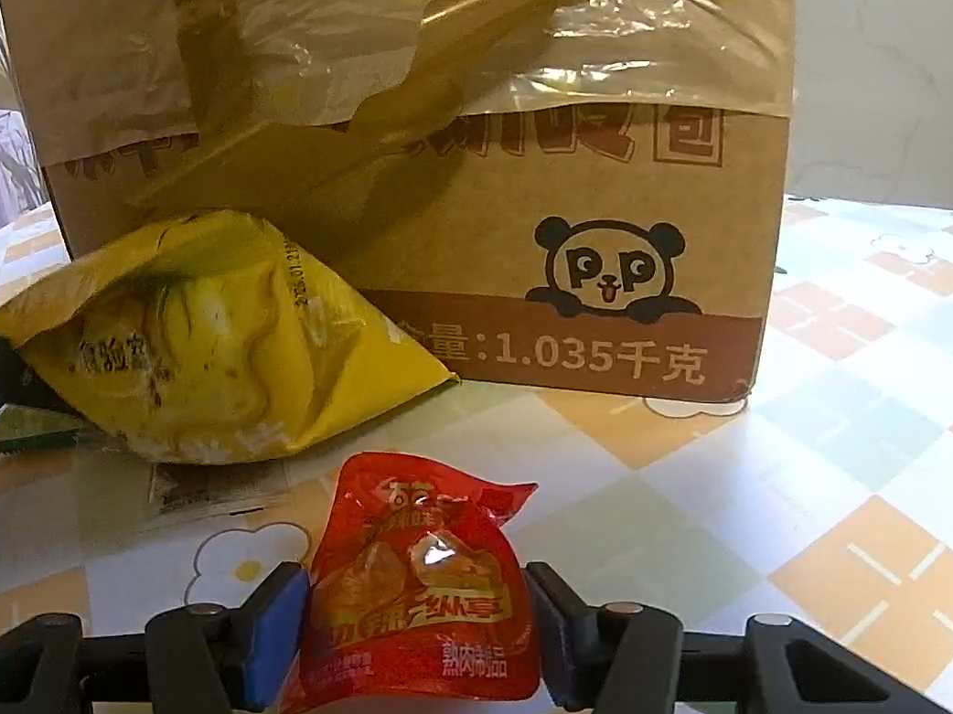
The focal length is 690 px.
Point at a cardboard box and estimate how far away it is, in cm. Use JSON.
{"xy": [585, 243], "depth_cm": 20.5}
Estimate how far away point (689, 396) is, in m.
0.225
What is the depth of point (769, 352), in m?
0.246
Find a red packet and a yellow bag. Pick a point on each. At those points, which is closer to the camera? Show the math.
Red packet: at (417, 606), depth: about 12.5 cm
Yellow bag: at (198, 338), depth: about 17.7 cm
Depths: 12.5 < 17.7
Closer: red packet
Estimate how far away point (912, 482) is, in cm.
17.9
